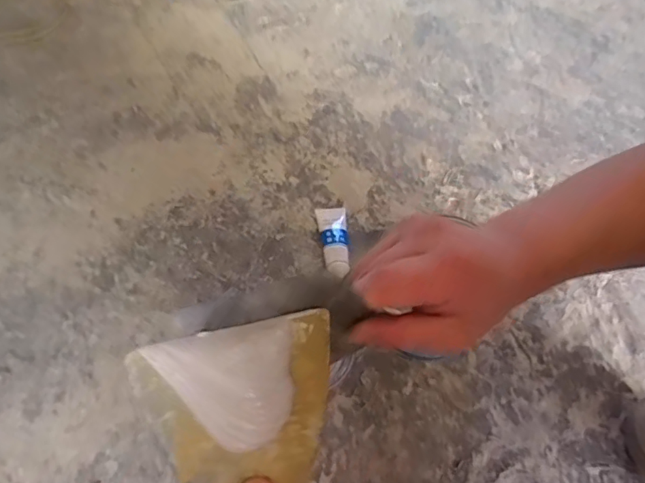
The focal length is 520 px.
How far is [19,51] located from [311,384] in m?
1.177

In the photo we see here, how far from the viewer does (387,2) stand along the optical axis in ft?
4.141

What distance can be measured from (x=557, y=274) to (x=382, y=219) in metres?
0.586

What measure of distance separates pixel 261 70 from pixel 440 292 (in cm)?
95.2

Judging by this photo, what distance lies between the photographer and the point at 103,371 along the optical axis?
0.743 metres

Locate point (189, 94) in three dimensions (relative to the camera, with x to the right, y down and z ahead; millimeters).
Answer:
(-273, -304, 1073)

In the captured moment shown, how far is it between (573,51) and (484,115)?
351 millimetres

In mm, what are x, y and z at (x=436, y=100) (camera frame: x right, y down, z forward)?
(241, -298, 1090)

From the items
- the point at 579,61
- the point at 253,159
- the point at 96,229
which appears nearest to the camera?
the point at 96,229

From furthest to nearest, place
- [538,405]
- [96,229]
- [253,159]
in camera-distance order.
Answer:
[253,159]
[96,229]
[538,405]

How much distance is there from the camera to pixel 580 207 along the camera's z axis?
36.1 centimetres

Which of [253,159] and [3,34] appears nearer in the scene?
[253,159]

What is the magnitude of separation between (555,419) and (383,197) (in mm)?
449

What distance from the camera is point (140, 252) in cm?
85.6

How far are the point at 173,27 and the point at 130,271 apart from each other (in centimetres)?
65.1

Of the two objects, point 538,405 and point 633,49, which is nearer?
point 538,405

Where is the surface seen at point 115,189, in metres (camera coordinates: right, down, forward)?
(-0.364, -0.092, 0.919)

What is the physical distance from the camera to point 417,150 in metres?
1.003

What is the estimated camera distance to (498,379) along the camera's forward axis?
2.504 feet

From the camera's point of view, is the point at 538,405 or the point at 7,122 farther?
the point at 7,122

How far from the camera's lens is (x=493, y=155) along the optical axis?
101.3 cm

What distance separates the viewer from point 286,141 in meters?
1.010

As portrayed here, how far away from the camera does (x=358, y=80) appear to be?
1.124 m
